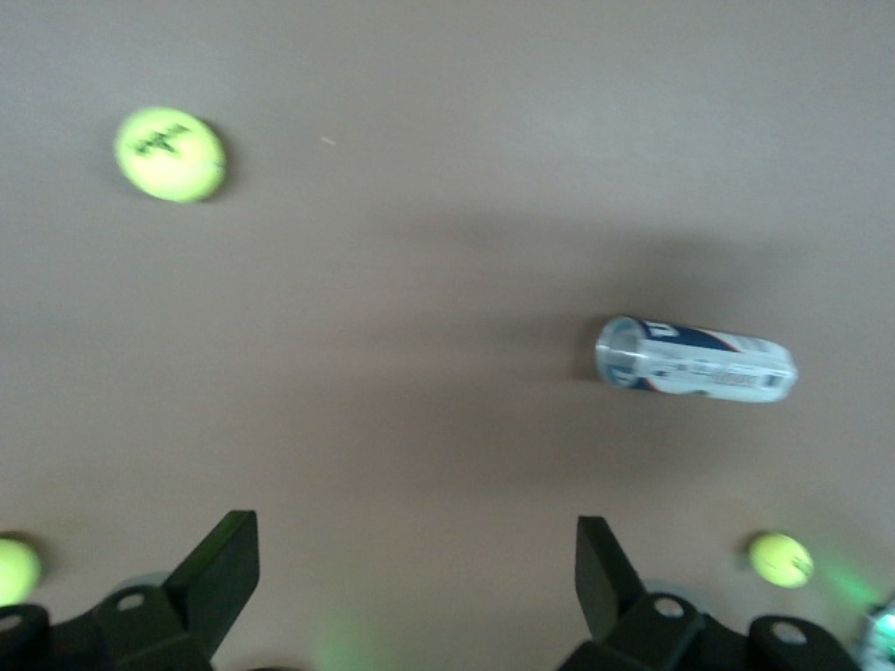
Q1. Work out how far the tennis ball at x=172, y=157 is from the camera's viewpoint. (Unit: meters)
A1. ~0.394 meters

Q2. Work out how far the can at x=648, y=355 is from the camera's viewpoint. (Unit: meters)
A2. ~0.537 meters

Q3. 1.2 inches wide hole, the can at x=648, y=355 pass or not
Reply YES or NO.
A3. NO

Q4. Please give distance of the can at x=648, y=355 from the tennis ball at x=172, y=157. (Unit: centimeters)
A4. ~44.9 centimeters

